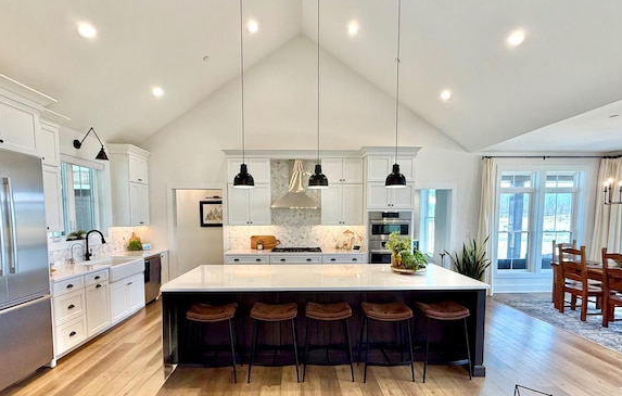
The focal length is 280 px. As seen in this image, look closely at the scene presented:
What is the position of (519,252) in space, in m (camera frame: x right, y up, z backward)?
(4.23, -1.11, -5.64)

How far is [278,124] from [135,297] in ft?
12.3

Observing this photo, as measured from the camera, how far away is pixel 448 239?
221 inches

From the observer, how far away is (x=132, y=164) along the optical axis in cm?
493

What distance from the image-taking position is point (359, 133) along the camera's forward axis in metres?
5.50

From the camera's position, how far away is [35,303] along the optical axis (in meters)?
2.64

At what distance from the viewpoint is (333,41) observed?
193 inches

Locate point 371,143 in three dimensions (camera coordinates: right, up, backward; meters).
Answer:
(1.20, 1.06, -5.52)

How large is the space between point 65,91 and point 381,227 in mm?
4829

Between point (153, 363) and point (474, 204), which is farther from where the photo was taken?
point (474, 204)

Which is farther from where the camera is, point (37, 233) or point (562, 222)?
point (562, 222)

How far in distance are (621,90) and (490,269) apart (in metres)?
3.52

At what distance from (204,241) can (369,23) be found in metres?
4.97

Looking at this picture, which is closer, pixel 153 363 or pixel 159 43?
pixel 153 363

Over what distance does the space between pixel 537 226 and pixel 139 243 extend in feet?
25.2

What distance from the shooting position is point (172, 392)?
8.22 ft

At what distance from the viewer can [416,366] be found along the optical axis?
2.89m

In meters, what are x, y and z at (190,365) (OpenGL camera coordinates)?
(-1.21, -1.68, -2.83)

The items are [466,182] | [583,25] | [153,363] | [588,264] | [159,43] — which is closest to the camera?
[583,25]

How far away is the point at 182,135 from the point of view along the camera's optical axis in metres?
5.43

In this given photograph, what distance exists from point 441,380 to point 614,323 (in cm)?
327

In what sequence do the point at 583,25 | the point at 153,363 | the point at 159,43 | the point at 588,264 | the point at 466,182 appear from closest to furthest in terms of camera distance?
the point at 583,25 < the point at 153,363 < the point at 159,43 < the point at 588,264 < the point at 466,182

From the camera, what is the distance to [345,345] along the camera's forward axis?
3.02 meters
